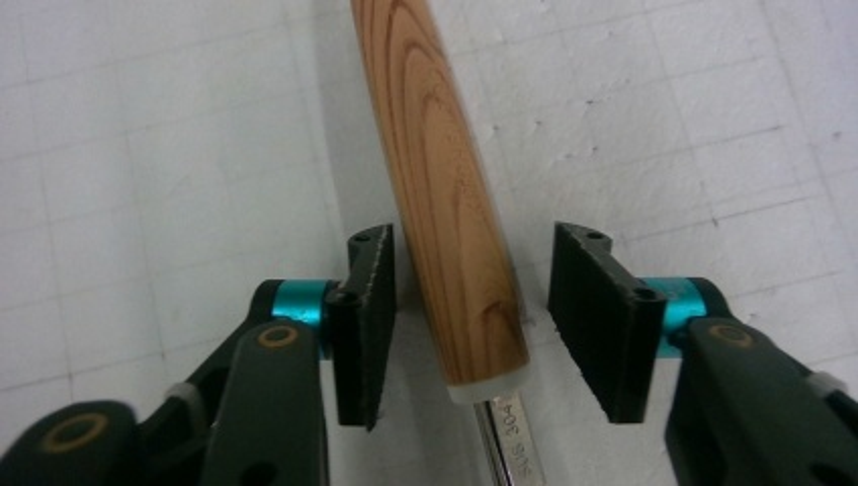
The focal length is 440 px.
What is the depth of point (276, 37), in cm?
11.9
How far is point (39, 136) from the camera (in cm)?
11.7
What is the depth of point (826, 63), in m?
0.12
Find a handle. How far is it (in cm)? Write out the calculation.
Position in the image: (460, 258)
Edge pixels: (399, 205), (483, 182)
Span in pixels = √((483 − 399)² + (205 − 182)²) = 87 px
Actual span ≈ 1.9 cm
Distance = focal length × actual span ÷ span in pixels = 440 × 1.9 ÷ 87 = 9.6 cm
